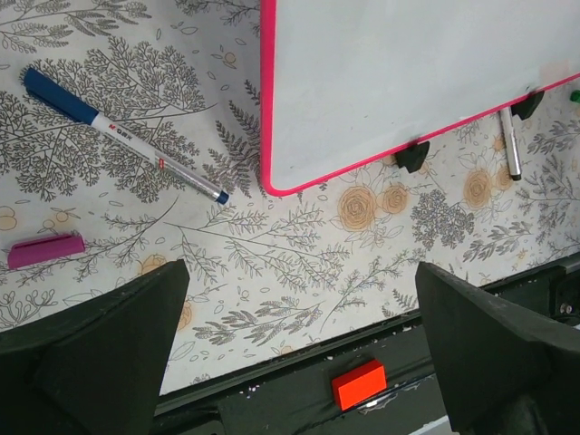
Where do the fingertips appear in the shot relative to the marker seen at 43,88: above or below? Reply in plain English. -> The fingertips appear below the marker seen at 43,88 in the shot.
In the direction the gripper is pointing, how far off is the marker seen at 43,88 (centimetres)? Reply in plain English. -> Looking down the gripper's axis, the fingertips are behind the marker seen at 43,88 by 12.5 cm.
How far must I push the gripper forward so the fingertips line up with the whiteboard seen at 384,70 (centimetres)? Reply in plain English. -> Ignoring sideways offset, the whiteboard is ahead of the fingertips along the approach axis by 13.9 cm.
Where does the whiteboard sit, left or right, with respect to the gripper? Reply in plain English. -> To grasp the whiteboard, the jaws have to slide right.
